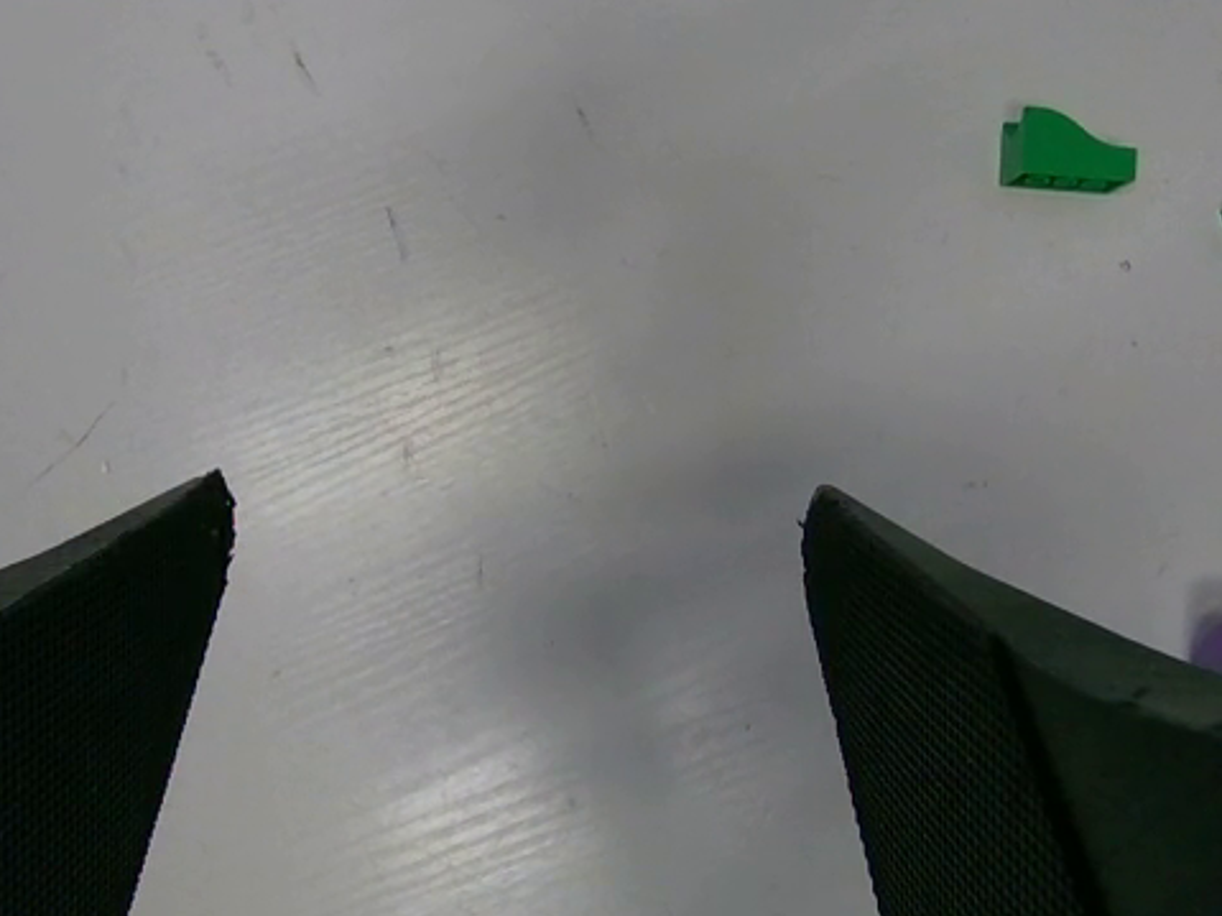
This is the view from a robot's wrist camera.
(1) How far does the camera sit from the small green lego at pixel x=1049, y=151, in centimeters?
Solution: around 27.5 centimeters
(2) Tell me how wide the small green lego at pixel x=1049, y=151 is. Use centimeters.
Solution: around 1.9 centimeters
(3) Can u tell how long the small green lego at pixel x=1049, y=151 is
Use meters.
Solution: around 0.035 meters
